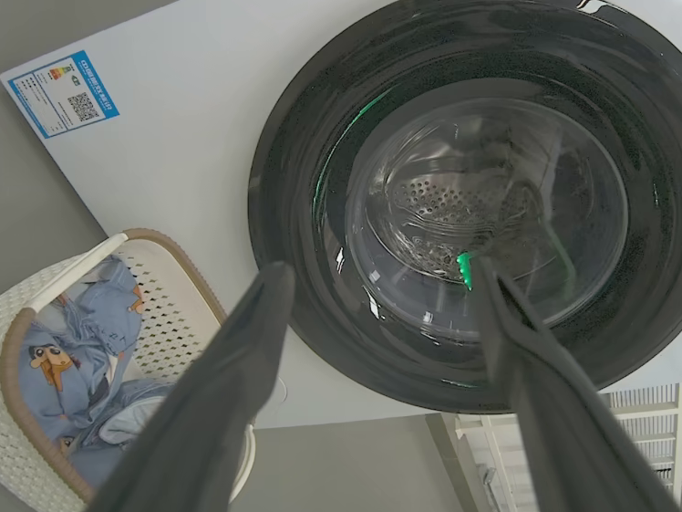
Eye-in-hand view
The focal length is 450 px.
With the gripper opened to 5cm, will the blue sticker seen at (61, 91) fit between the fingers?
no
How far would I have to move to get from the blue sticker seen at (61, 91) to the handle seen at (109, 244) in a straight line? I need it in cm. Just the number.
17.1
The handle seen at (109, 244) is how far from the camera? I need it in cm. Just the number.
40.5
How far off is the blue sticker seen at (61, 91) from whoever took this picture? I need it in cm. Just the number.
44.1
